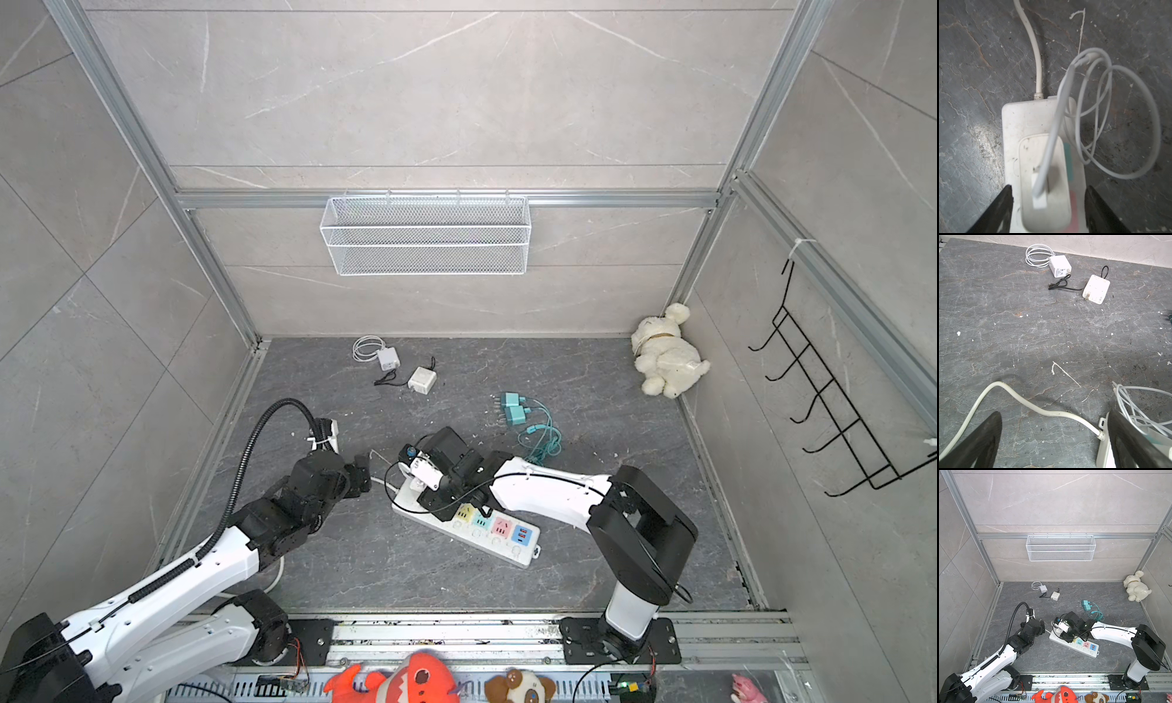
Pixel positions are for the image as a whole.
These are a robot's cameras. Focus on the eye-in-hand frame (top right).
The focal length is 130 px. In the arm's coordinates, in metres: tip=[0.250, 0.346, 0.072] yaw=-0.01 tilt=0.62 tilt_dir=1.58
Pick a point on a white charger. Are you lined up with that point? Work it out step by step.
White charger: pixel (1056, 213)
Going straight down, the gripper lands at: (1047, 190)
Gap right in the image ≈ 0.005 m
Gap up in the image ≈ -0.001 m
Image right, in the arm's axes = (cos(yaw), sin(yaw)) = (cos(-0.01), sin(-0.01)) = (1.000, -0.010)
Image up, in the arm's axes = (-sin(yaw), cos(yaw)) = (0.010, 1.000)
Move = gap right * image right + gap up * image up = 0.005 * (1.000, -0.010) + (-0.001) * (0.010, 1.000) = (0.005, -0.001) m
Goal = tip + move = (0.250, 0.346) + (0.005, -0.001) = (0.255, 0.345) m
Length of the move = sqrt(0.005^2 + (-0.001)^2) = 0.005 m
Lined up (within 0.02 m)? 0.005 < 0.02, so yes
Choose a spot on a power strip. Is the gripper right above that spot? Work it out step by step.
Power strip: pixel (1024, 117)
Going straight down, the gripper lands at: (1047, 190)
Gap right in the image ≈ -0.024 m
Gap up in the image ≈ 0.056 m
Image right, in the arm's axes = (cos(yaw), sin(yaw)) = (cos(-0.01), sin(-0.01)) = (1.000, -0.010)
Image up, in the arm's axes = (-sin(yaw), cos(yaw)) = (0.010, 1.000)
Move = gap right * image right + gap up * image up = -0.024 * (1.000, -0.010) + 0.056 * (0.010, 1.000) = (-0.023, 0.056) m
Goal = tip + move = (0.250, 0.346) + (-0.023, 0.056) = (0.227, 0.402) m
Length of the move = sqrt((-0.023)^2 + 0.056^2) = 0.061 m
Lined up (within 0.02 m)? 0.061 >= 0.02, so no
